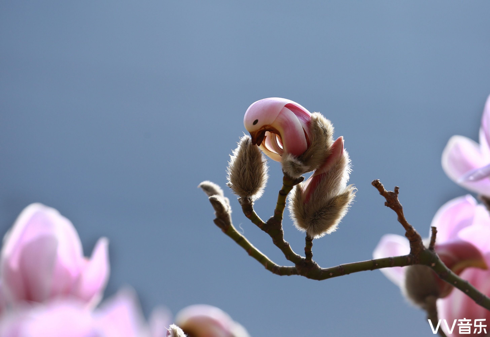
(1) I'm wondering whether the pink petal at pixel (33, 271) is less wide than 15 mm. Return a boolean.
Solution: False
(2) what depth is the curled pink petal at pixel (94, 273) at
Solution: Approximately 418 mm.
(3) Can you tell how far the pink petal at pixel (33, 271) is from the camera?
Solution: Approximately 400 mm.
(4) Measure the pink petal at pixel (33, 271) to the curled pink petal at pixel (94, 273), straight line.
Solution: Approximately 41 mm.
